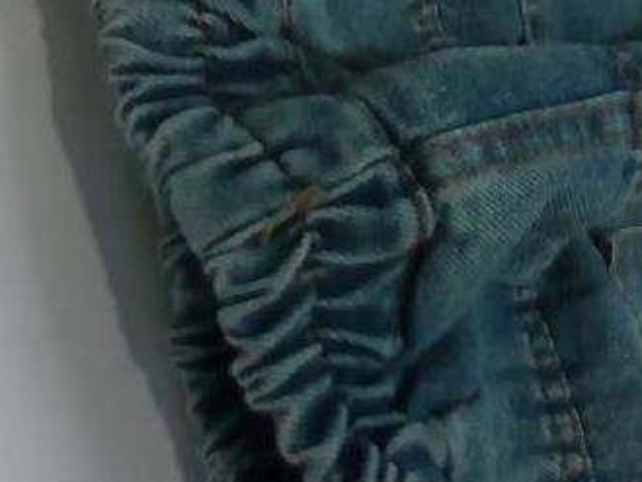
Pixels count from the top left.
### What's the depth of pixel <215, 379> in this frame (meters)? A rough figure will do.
0.21

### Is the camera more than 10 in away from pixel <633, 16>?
yes

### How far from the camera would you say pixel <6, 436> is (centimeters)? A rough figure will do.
19

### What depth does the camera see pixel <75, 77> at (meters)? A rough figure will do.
0.22

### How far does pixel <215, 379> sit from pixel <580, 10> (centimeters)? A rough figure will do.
16

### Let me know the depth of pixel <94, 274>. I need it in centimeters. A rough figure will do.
21

